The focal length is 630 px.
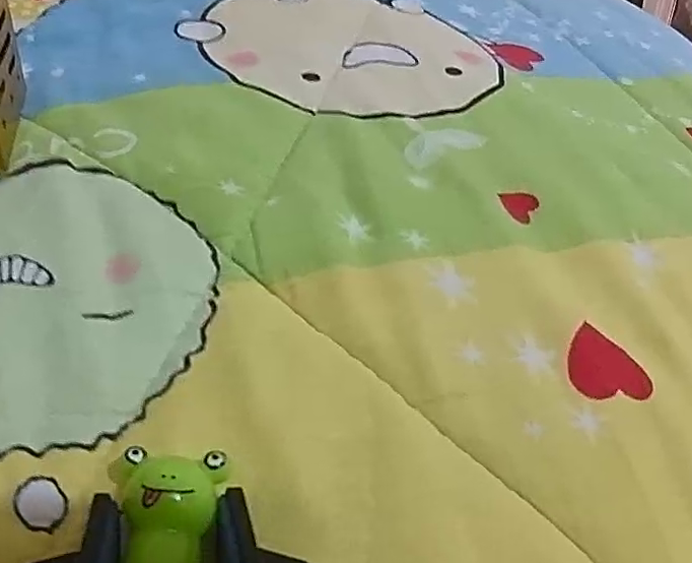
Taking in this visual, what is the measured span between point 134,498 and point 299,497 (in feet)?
0.12

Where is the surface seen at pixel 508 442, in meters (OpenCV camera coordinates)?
(0.040, 0.036, 0.141)

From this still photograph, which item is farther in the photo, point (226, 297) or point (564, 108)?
point (564, 108)

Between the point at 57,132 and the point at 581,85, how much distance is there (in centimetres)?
23.7

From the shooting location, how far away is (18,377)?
137 mm

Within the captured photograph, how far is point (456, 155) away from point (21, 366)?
159mm

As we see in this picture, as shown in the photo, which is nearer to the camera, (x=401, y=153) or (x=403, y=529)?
(x=403, y=529)

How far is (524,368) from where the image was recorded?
0.16 meters

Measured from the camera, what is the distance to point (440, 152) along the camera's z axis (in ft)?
0.72

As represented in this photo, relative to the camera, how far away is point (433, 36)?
0.971 ft

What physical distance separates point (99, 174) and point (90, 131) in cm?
3.1

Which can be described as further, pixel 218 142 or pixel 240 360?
pixel 218 142

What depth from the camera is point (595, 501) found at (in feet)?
0.43

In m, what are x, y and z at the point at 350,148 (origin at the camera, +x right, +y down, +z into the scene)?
(0.003, -0.046, 0.217)

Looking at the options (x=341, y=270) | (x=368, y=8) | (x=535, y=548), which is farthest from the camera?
(x=368, y=8)

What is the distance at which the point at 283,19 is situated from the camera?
295 mm

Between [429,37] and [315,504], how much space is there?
0.794 feet

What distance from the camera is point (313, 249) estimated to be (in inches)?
7.08

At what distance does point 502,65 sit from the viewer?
282 mm

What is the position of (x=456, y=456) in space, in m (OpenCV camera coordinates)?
(0.026, 0.038, 0.138)

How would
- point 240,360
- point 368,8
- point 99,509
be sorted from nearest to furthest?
point 99,509, point 240,360, point 368,8

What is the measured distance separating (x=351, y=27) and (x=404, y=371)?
20.3cm

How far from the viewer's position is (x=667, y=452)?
0.14 meters
